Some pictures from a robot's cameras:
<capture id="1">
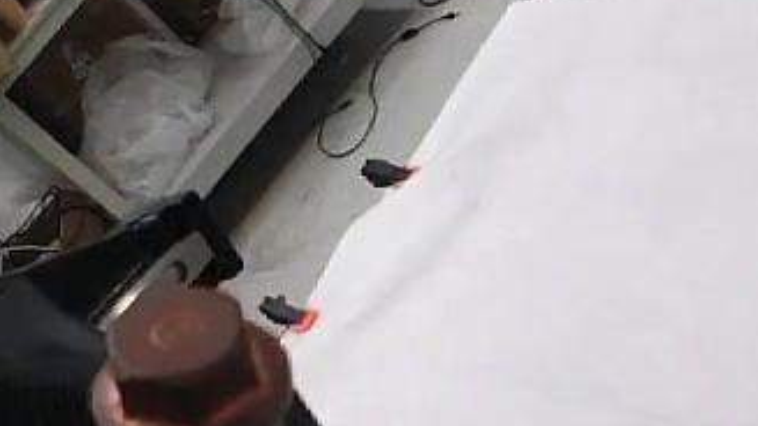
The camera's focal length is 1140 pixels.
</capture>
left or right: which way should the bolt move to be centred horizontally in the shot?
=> right
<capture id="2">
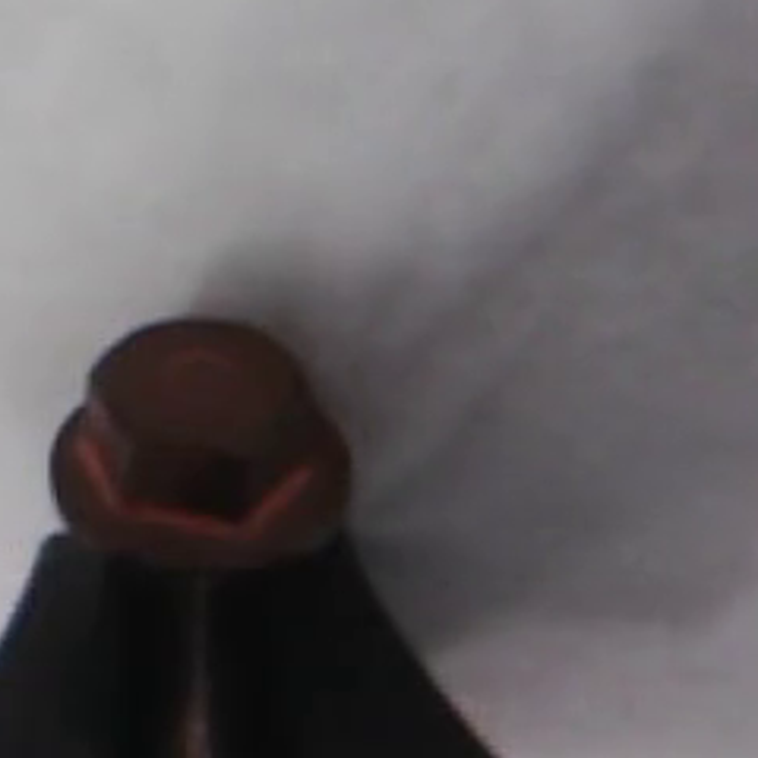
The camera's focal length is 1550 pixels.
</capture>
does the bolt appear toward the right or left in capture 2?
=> left
